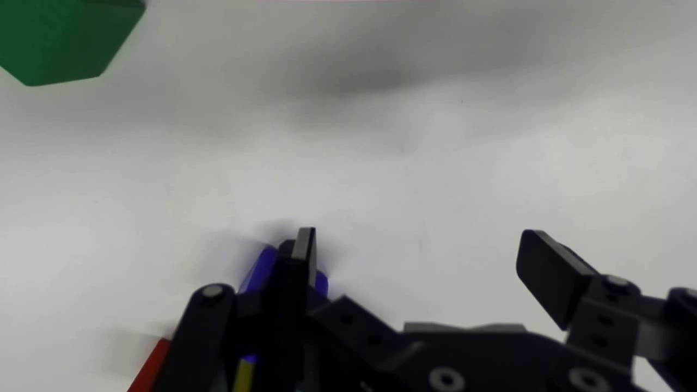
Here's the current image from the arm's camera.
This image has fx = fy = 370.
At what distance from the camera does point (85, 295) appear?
Its depth is about 10.6 in.
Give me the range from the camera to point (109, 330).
Its depth is about 11.1 in.
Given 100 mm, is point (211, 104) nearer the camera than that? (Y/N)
N
